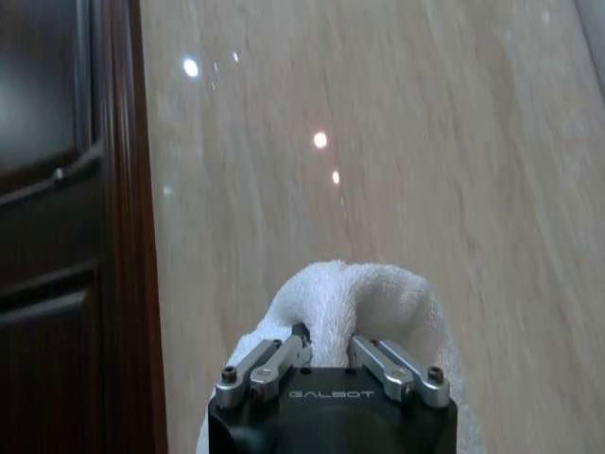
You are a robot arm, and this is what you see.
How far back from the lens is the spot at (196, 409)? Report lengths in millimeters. approx. 351 millimeters
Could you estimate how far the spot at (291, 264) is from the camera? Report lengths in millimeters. approx. 349 millimeters
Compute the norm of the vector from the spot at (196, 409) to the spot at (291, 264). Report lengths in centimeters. approx. 16.6 centimeters
